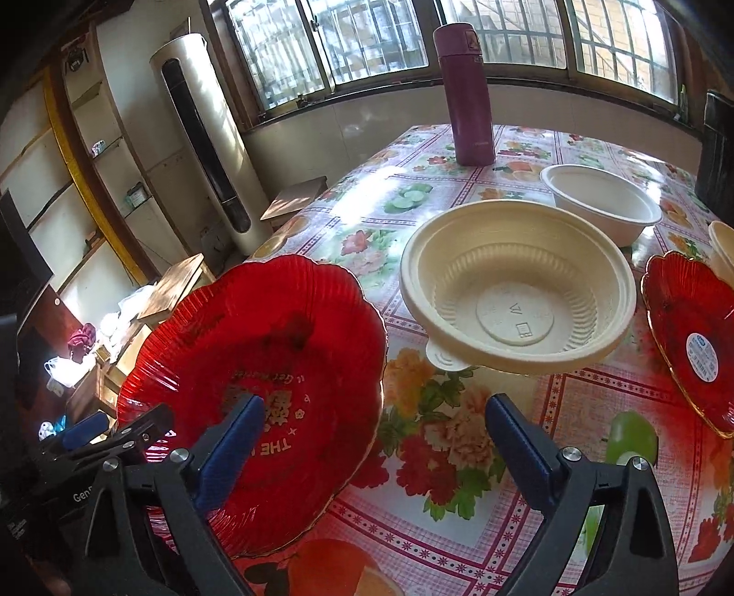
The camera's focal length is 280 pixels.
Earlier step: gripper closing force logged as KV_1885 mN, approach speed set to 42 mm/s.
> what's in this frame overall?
A gripper over a table with a patterned cloth, holding red scalloped dishes, pale bowls and a purple flask, with barred windows behind.
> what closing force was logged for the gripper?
KV_1885 mN
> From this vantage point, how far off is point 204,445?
7.2 cm.
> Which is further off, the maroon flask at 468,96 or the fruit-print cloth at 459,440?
The maroon flask.
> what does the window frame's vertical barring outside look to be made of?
It looks like metal.
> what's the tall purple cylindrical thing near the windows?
It looks like a flask or insulated bottle.
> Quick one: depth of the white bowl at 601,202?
21.3 cm.
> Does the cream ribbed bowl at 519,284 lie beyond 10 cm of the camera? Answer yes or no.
Yes.
